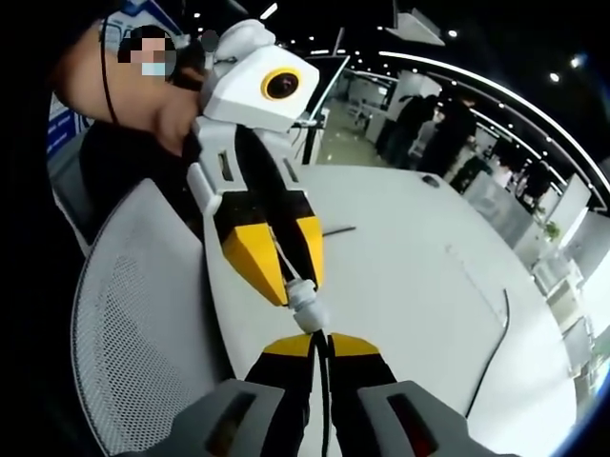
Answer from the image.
Q1. Give me the range from the camera to the point at 256,219. Answer in centimeters.
A1. 10.3 cm

Q2. Seen from the camera, which is farther off, the point at 253,301 or the point at 255,95?
A2. The point at 253,301

Q3. What's the z-distance of the point at 226,228 from the camera, in centimeters?
A3. 9.7 cm

Q4. In terms of depth, which comes first from the camera: the point at 268,106 or the point at 462,293?
A4. The point at 268,106

Q5. Depth to the point at 335,285, please. Answer in centimeters.
A5. 33.1 cm

Q6. How far is the point at 226,228 located from the point at 256,219, in centimeters?
A6. 1.7 cm

Q7. Work out how far the point at 253,301 is from the point at 462,293. Answer in centimeters.
A7. 45.8 cm

